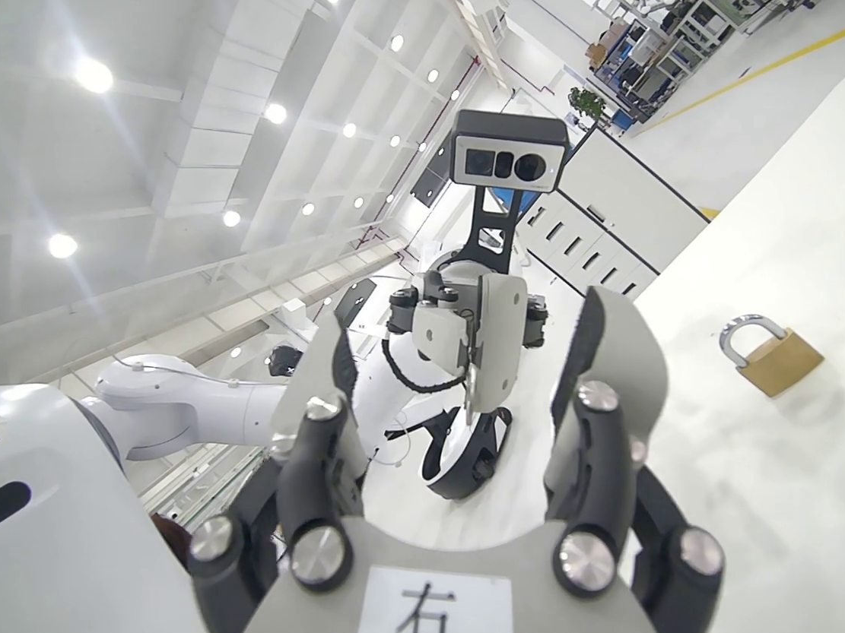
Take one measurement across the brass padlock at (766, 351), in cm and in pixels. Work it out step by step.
Actual size ≈ 4.1 cm
Edges: (745, 377), (785, 329)
Size in the image = √((785 - 745)² + (377 - 329)²) = 62 px
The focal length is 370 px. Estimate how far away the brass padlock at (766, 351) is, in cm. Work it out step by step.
Distance = focal length · actual size / size in the image = 370 · 4.1 / 62 = 24.5 cm
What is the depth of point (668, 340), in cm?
40.8
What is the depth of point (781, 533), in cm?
18.6
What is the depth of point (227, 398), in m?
0.493
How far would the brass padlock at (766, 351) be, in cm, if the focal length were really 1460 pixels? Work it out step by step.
Distance = focal length · actual size / size in the image = 1460 · 4.1 / 62 = 96.5 cm
